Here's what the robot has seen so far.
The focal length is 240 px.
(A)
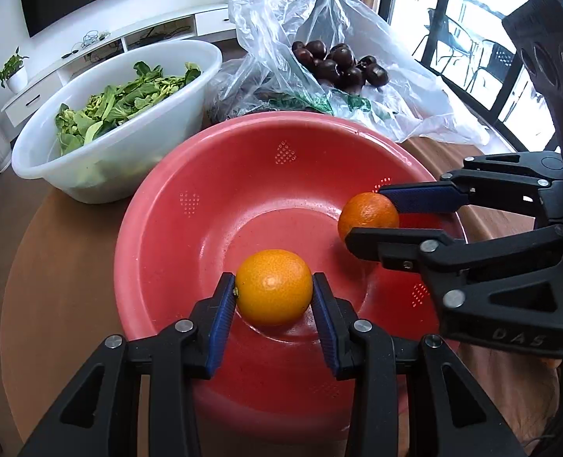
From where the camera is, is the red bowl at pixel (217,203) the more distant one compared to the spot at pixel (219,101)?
nope
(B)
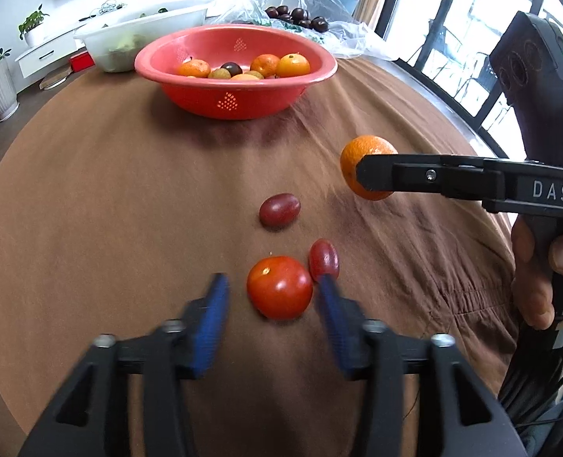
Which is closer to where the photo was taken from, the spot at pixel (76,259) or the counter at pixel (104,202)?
spot at pixel (76,259)
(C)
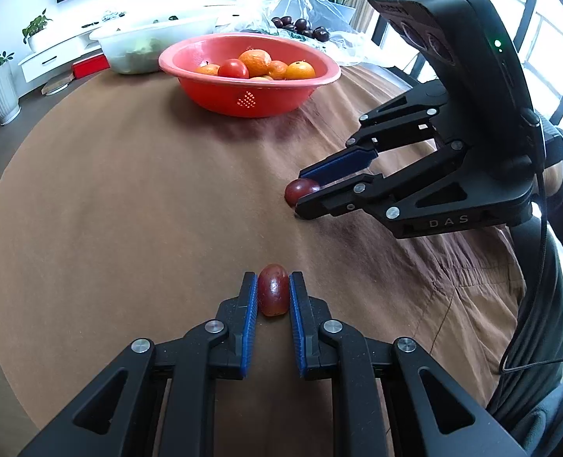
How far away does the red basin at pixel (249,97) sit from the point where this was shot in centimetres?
18.2
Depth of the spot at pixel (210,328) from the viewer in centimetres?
7.8
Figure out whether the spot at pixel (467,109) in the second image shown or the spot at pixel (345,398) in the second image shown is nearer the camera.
spot at pixel (345,398) in the second image shown
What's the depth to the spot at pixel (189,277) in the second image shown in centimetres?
12.7
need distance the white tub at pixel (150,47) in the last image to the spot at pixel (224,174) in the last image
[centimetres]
24.3
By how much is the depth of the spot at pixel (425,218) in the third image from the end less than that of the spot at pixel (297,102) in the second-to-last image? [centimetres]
9.6
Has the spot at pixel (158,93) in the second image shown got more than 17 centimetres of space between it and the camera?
yep
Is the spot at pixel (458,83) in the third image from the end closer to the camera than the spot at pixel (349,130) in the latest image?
nope
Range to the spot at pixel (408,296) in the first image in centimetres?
13.1
